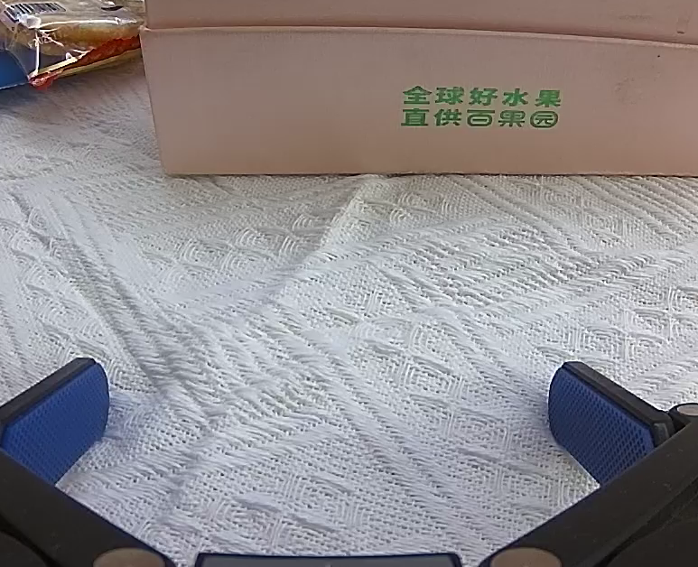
Which is closest to the camera between point [184, 405] and the desk located at [407, 286]? Point [184, 405]
how far away is the open pink box located at [452, 106] from the camera in this shot 19.5 centimetres
Tell me how far into the scene point [507, 476] sits, measured from the camera. 13.8 centimetres
how about point [473, 319], is it farther than 41 centimetres from the camera Nope
Would you say point [140, 329] is behind point [495, 543], depth-wise, from the camera's view? Yep
